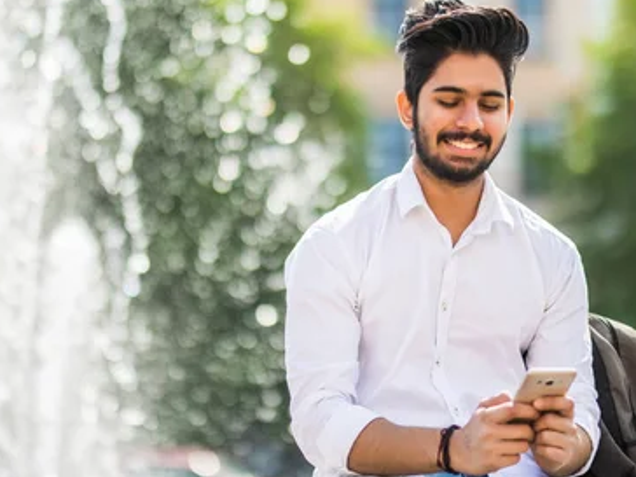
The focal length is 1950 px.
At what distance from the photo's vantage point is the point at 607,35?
27727mm

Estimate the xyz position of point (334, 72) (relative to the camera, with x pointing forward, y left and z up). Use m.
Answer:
(25.09, -0.21, 2.13)

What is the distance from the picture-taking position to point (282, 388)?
17.6 m

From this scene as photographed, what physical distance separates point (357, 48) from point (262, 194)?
24.3 feet

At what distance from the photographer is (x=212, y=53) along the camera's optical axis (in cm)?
1918

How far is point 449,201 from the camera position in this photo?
3825mm

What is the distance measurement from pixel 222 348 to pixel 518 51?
14156 mm

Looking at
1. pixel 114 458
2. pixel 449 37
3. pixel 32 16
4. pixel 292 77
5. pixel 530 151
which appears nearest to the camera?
pixel 449 37

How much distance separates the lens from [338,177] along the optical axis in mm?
23272

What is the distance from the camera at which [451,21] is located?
368cm

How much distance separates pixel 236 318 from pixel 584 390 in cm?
1440

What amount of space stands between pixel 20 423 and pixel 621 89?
18.0 m

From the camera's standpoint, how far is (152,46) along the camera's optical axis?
19.2 metres

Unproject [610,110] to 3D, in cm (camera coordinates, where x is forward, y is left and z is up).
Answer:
(2730, -410, 179)

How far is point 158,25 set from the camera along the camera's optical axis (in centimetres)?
1938

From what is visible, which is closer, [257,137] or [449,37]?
[449,37]

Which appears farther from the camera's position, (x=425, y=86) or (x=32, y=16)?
(x=32, y=16)

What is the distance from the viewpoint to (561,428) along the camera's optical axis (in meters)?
3.48

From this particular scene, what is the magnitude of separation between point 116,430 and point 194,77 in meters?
5.32

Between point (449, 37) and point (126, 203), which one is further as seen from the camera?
point (126, 203)

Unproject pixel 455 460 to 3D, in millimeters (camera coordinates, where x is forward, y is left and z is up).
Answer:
(3474, -244, -394)

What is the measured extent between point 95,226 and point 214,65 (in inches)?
91.8

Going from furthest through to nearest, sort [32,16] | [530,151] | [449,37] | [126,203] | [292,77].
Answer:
1. [530,151]
2. [292,77]
3. [126,203]
4. [32,16]
5. [449,37]
